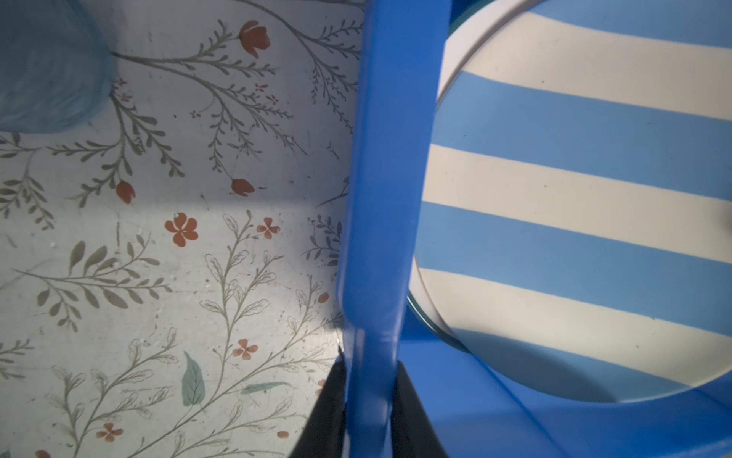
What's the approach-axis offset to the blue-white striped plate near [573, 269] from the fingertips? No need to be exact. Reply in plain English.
The approach-axis offset between the TCP and the blue-white striped plate is 7 cm.
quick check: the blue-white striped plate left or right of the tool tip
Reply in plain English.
To reach the blue-white striped plate, the hand has to go right.
